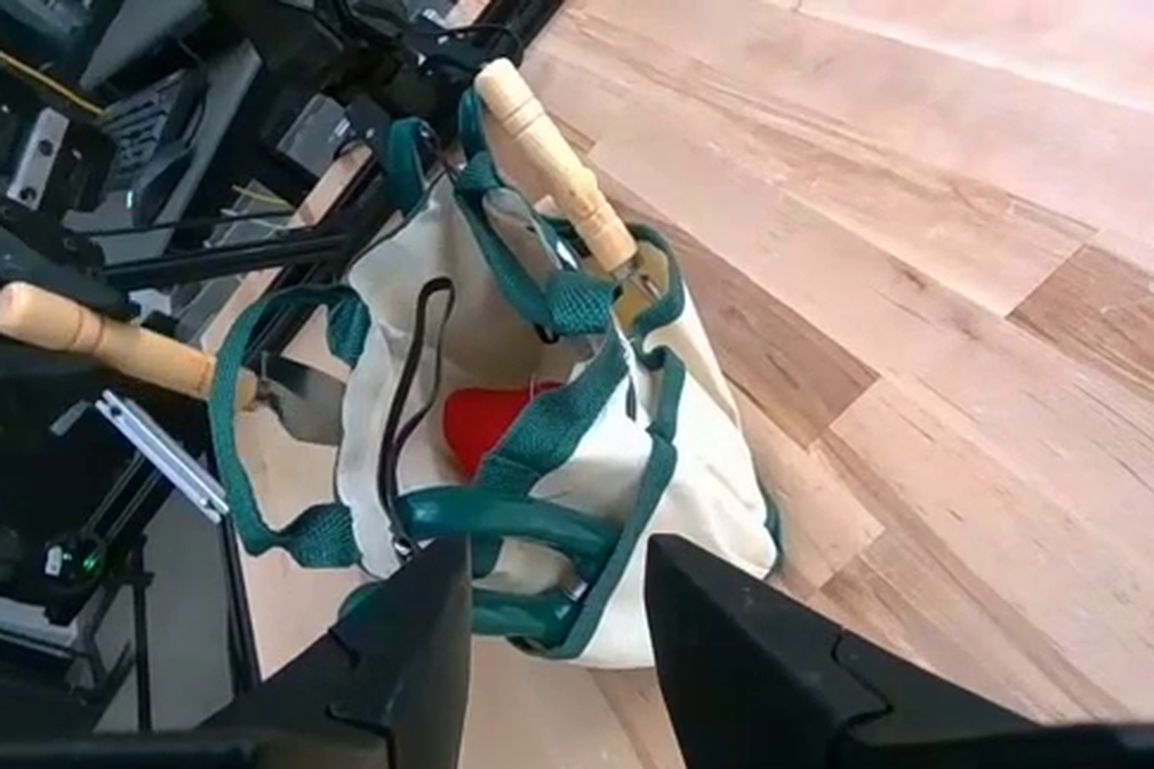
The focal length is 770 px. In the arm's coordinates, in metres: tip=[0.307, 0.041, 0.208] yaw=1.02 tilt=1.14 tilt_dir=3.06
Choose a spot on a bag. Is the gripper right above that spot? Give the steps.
Bag: at (612, 463)
Where the gripper would land: (1024, 764)
Offset right in the picture ≈ -0.056 m
Offset up in the picture ≈ 0.080 m
Picture right, in the arm's axes = (cos(yaw), sin(yaw)) = (cos(1.02), sin(1.02)) = (0.523, 0.852)
Picture up, in the arm's axes = (-sin(yaw), cos(yaw)) = (-0.852, 0.523)
Move = offset right × picture right + offset up × picture up = -0.056 × (0.523, 0.852) + 0.080 × (-0.852, 0.523) = (-0.097, -0.006) m
New position = tip + move = (0.307, 0.041) + (-0.097, -0.006) = (0.210, 0.035) m
Distance to move = √((-0.097)² + (-0.006)²) = 0.097 m
Lined up (within 0.02 m)? 0.097 ≥ 0.02, so no
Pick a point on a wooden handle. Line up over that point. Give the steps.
Wooden handle: at (617, 251)
Where the gripper would land: (1024, 764)
Offset right in the picture ≈ -0.046 m
Offset up in the picture ≈ 0.167 m
Picture right, in the arm's axes = (cos(yaw), sin(yaw)) = (cos(1.02), sin(1.02)) = (0.523, 0.852)
Picture up, in the arm's axes = (-sin(yaw), cos(yaw)) = (-0.852, 0.523)
Move = offset right × picture right + offset up × picture up = -0.046 × (0.523, 0.852) + 0.167 × (-0.852, 0.523) = (-0.166, 0.048) m
New position = tip + move = (0.307, 0.041) + (-0.166, 0.048) = (0.141, 0.089) m
Distance to move = √((-0.166)² + 0.048²) = 0.173 m
Already lined up (within 0.02 m)? 0.173 ≥ 0.02, so no
